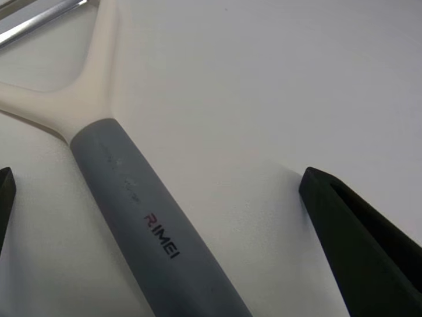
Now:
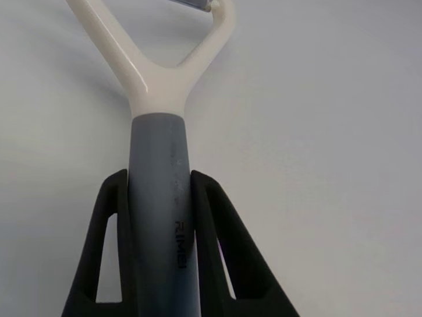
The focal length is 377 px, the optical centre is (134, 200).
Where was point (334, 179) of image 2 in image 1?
hidden
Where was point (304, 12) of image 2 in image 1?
[300, 21]
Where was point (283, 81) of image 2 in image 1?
[276, 100]
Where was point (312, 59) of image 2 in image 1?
[310, 74]
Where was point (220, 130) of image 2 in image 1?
[203, 158]
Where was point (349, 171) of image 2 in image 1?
hidden
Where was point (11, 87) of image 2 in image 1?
out of view
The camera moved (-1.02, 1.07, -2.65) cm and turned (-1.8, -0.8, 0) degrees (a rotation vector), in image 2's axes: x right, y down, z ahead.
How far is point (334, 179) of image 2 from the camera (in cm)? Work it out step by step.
In image 1: hidden, so can't triangulate
Depth by eye ≈ 15.9 cm
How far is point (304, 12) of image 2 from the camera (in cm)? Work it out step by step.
In image 1: (300, 21)
Lens distortion: small
Corrected for the turn = (300, 21) rotated by (1.8, 0.8, 0) degrees = (309, 5)
Disparity in y = 5 − 12 = -7 px, too small to triangulate
Depth by eye ≈ 17.3 cm
